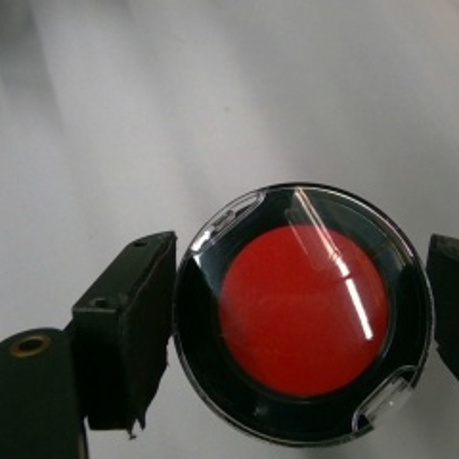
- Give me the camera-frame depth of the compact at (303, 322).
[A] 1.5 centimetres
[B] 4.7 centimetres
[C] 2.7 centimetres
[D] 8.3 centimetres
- [D] 8.3 centimetres
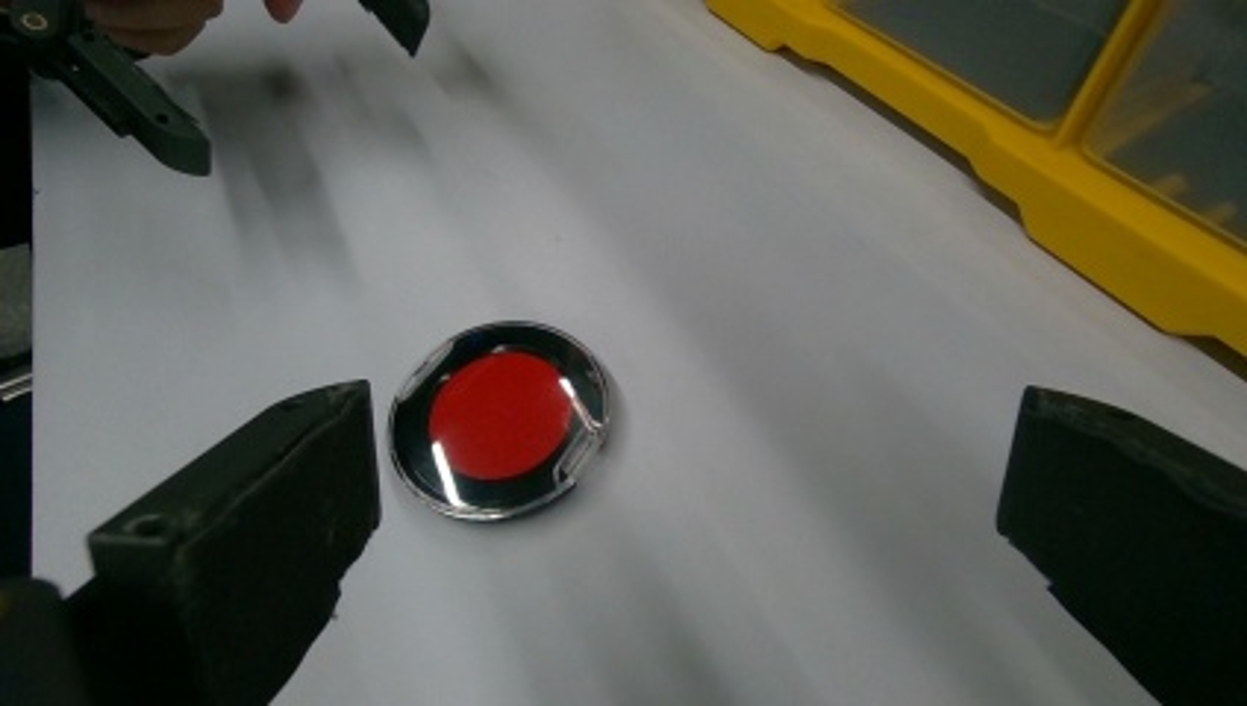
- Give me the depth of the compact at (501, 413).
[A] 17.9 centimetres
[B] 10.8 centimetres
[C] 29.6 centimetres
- [A] 17.9 centimetres
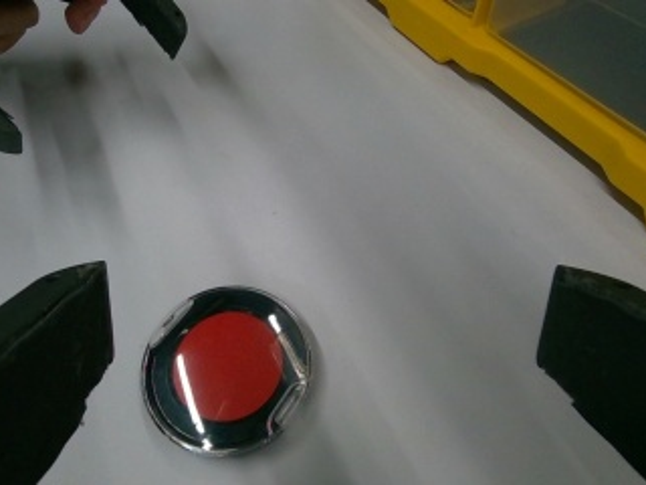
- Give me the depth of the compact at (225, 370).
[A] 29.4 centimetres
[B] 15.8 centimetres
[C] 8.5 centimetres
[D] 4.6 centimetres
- [B] 15.8 centimetres
